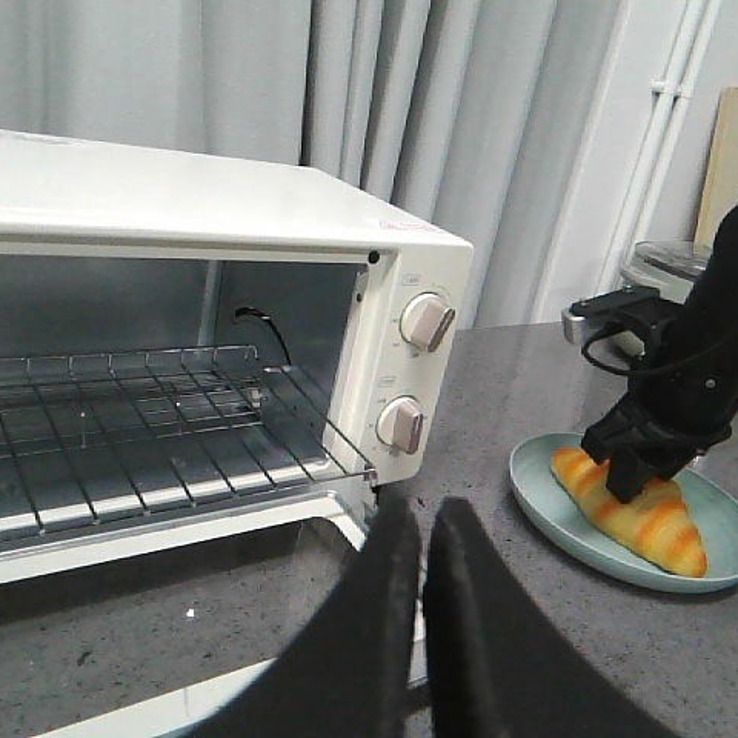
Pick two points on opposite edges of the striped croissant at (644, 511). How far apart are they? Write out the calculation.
Actual span ≈ 13.7 cm
Opposite edges: (552, 462), (701, 542)
Span in pixels = sqrt((701 - 552)^2 + (542 - 462)^2) = 169 px
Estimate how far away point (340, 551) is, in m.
0.482
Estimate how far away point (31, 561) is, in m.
0.365
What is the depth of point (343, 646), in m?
0.073
